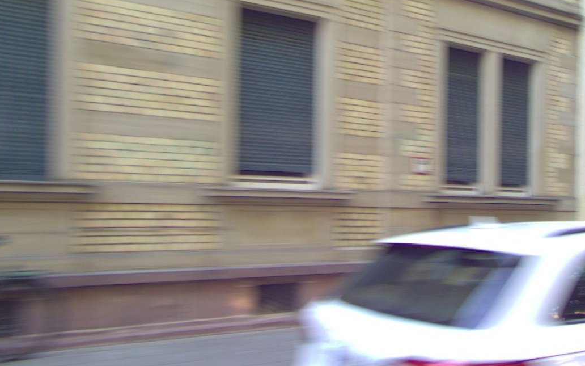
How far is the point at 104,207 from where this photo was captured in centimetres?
552

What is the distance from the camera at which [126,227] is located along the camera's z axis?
562 cm

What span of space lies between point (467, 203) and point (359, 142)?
1.83 meters

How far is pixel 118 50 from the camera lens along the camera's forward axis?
5.64m

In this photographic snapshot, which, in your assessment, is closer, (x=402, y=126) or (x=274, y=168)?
(x=274, y=168)

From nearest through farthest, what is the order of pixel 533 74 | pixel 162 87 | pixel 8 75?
pixel 8 75, pixel 162 87, pixel 533 74

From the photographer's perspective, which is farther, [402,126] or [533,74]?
[533,74]

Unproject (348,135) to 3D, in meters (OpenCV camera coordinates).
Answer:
(0.69, -0.55, 6.72)

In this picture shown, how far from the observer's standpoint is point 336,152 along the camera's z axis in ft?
21.9

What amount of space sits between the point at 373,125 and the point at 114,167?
3.06 metres

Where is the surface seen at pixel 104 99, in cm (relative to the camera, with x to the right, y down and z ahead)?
(-179, -77, 557)

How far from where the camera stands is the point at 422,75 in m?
7.10

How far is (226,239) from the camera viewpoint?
6019 millimetres

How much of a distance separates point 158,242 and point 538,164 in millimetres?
5521

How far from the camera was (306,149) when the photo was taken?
6.63 meters

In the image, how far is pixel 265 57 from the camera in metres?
6.43

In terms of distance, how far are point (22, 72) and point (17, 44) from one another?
243mm

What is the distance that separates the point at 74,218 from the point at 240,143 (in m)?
1.85

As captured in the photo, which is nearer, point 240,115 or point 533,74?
point 240,115

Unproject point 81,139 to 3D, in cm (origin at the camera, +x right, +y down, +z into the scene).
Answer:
(-196, -38, 547)

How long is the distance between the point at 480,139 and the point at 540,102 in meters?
1.24

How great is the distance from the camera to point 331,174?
6.57 m

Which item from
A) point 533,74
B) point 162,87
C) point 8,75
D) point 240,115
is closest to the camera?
point 8,75
